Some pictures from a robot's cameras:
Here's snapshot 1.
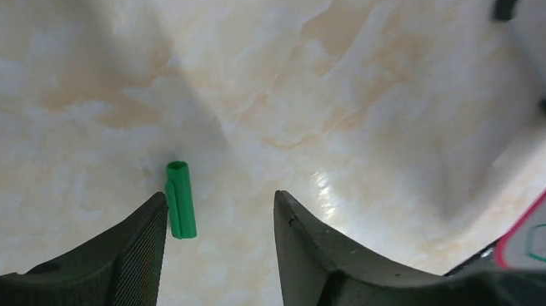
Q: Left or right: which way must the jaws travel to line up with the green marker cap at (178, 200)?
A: Left.
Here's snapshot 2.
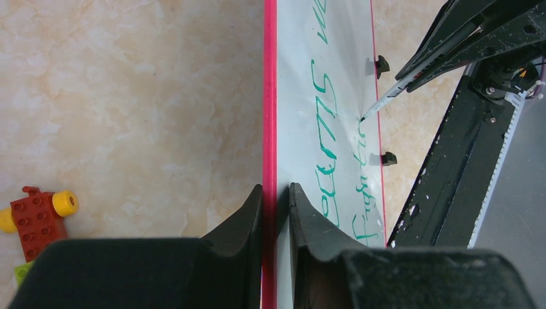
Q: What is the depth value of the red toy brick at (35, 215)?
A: Approx. 0.276 metres.
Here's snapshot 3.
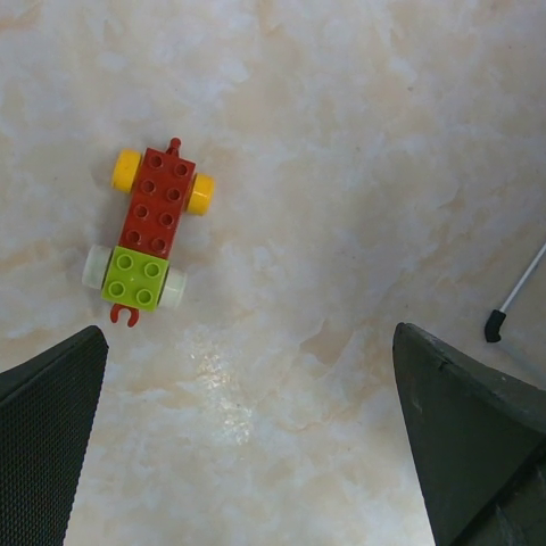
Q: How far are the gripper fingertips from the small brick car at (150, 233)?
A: Approx. 0.169 metres.
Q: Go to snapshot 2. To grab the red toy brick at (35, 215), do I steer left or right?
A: Left.
